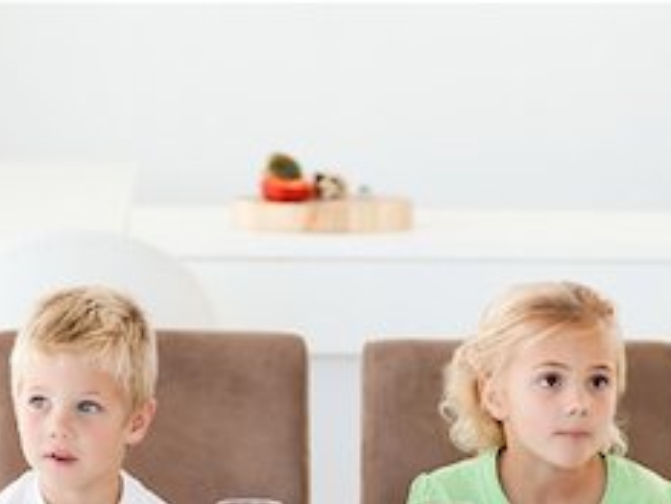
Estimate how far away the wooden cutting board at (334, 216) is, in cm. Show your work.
Endpoints: (236, 214), (413, 214)
True size ~ 30.3 cm
Size in the image = 413 - 236 = 177 px
Focal length ~ 2350 px
Distance = focal length * true size / size in the image = 2350 * 30.3 / 177 = 402.3 cm
